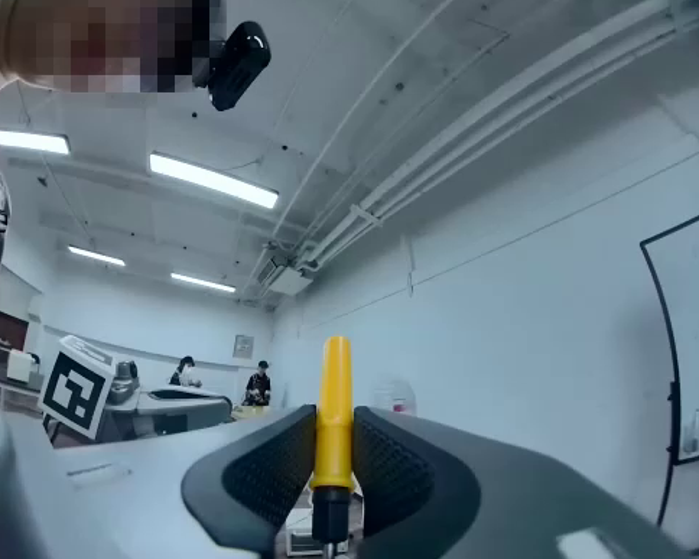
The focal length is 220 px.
In this image, the depth of point (415, 344) is roughly 173cm.
The handle at (334, 413) is at a depth of 10cm.
The camera's distance to point (256, 142) is greater than its distance to point (425, 305) by 37cm.
Judging by eye, point (228, 354) is 484cm from the camera.
Point (215, 257) appears at a camera distance of 398cm.
Along the camera's viewing axis, point (163, 201) is 248cm out.
